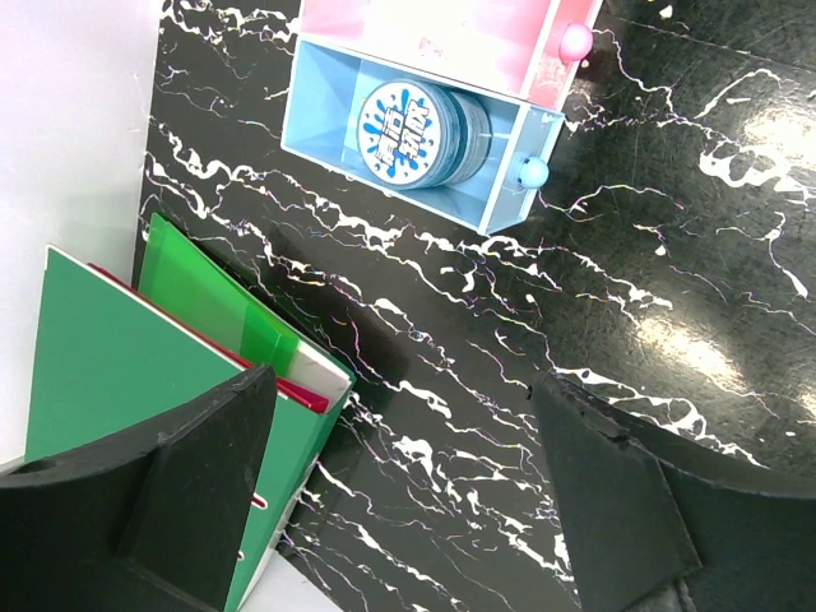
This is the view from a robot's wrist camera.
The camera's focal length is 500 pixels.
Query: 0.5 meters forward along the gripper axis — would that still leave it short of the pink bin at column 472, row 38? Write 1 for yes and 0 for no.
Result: 0
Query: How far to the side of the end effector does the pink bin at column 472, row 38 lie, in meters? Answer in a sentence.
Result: The lateral shift required before the jaws line up with the pink bin at column 472, row 38 is 0.043 meters right.
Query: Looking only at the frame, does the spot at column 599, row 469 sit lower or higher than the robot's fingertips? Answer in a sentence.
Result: In the frame, the spot at column 599, row 469 appears lower than the robot's fingertips.
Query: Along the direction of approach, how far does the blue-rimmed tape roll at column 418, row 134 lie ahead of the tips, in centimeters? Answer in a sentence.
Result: The approach-axis offset between the TCP and the blue-rimmed tape roll at column 418, row 134 is 18.7 centimeters.
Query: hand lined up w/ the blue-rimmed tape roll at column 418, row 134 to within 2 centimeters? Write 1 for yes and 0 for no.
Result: 0
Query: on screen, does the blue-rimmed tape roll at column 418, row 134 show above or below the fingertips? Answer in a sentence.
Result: In the picture, the blue-rimmed tape roll at column 418, row 134 is above the fingertips.
